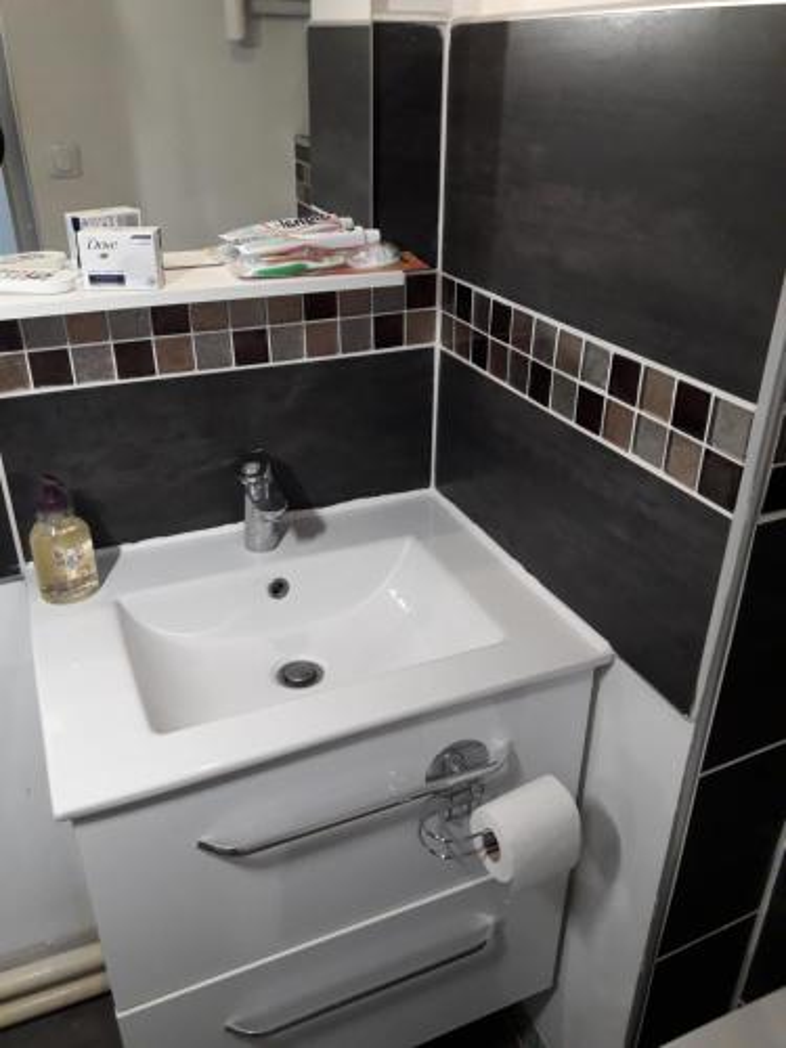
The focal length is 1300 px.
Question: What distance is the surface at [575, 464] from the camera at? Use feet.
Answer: approx. 4.6 feet

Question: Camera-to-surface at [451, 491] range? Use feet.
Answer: approx. 5.6 feet

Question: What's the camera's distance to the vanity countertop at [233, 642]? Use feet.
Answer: approx. 5.1 feet

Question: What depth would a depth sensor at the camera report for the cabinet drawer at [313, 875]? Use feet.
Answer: approx. 4.6 feet

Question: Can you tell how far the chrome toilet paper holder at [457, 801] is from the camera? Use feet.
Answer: approx. 4.7 feet

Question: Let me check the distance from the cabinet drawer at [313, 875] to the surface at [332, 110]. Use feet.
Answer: approx. 2.9 feet

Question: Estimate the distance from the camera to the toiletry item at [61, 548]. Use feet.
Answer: approx. 4.8 feet

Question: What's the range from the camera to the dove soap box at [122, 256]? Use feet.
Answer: approx. 4.7 feet

